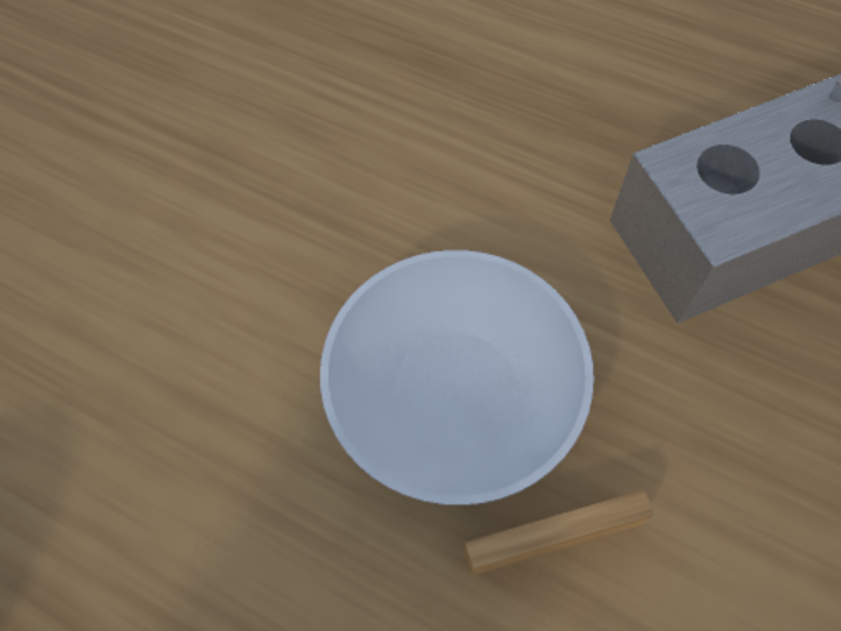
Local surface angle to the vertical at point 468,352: 90 deg
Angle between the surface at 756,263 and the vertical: 0 deg
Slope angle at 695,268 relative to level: 90 deg
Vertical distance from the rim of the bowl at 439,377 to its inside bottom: 2.3 cm
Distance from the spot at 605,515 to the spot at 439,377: 8.2 cm
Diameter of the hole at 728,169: 2.3 cm
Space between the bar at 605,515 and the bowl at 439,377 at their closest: 1.1 cm
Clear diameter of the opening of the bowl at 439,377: 9.4 cm
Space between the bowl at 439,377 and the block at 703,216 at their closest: 4.7 cm
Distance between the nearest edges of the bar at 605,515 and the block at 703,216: 7.8 cm
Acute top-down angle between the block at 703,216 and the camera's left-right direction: 23 deg
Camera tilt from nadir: 26 deg
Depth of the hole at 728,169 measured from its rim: 1.9 cm
